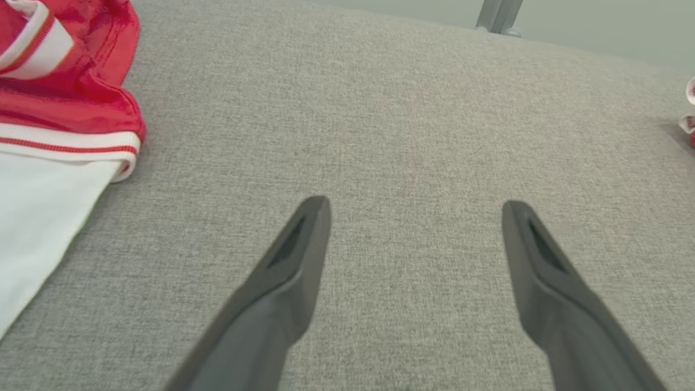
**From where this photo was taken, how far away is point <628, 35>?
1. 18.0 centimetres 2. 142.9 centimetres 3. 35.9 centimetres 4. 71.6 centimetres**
4

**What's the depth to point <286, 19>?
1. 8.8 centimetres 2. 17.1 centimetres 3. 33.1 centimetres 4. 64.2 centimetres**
3

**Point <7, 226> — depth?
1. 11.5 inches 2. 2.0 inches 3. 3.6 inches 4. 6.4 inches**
4

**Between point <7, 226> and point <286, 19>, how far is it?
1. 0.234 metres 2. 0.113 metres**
1

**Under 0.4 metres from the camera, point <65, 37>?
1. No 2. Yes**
2

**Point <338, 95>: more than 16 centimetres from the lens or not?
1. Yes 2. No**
1

